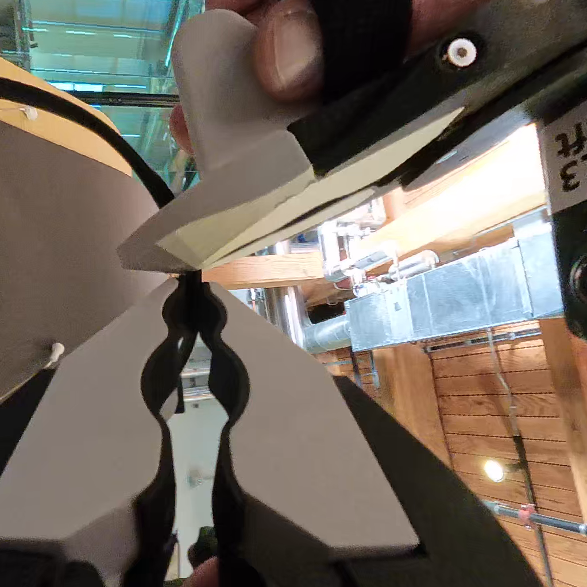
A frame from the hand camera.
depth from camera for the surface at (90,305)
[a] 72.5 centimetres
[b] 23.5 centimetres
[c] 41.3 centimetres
c
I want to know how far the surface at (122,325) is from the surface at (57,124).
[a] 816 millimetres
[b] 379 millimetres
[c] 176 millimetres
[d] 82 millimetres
b
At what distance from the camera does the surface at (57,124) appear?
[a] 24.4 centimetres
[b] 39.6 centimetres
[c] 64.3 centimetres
b
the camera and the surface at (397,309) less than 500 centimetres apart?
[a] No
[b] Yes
b
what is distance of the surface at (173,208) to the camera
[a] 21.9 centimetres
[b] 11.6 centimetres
b
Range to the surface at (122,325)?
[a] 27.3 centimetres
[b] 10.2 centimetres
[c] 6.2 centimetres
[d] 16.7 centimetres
b
